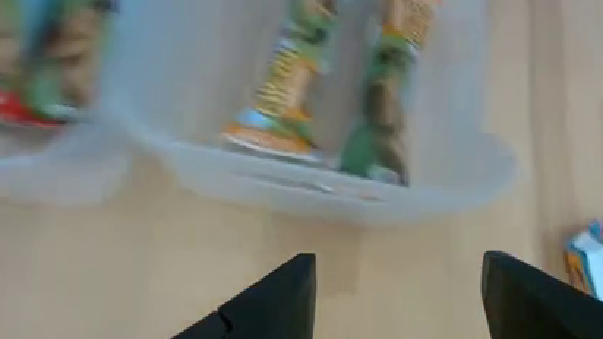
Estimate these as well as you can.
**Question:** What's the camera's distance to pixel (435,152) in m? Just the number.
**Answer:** 0.254

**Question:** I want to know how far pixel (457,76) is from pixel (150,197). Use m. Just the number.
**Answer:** 0.181

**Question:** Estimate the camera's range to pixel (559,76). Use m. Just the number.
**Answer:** 0.283

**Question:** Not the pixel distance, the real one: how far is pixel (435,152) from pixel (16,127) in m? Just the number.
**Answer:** 0.205

